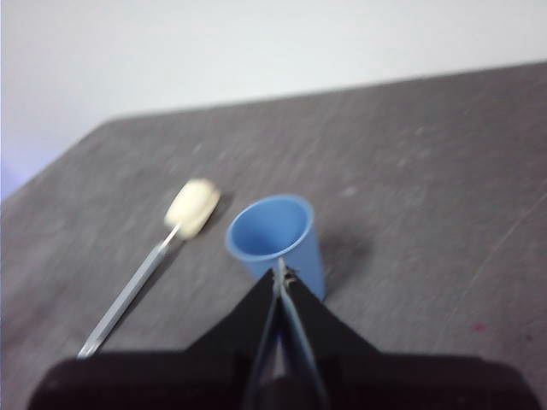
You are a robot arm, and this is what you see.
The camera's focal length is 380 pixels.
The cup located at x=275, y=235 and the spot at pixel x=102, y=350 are 240 millimetres apart.
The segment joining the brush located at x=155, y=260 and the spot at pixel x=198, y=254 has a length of 57 millimetres.
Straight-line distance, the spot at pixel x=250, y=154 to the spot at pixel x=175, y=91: 363 millimetres.
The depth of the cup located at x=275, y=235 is 403 millimetres.
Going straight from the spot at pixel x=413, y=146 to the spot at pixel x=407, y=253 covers 201 millimetres.
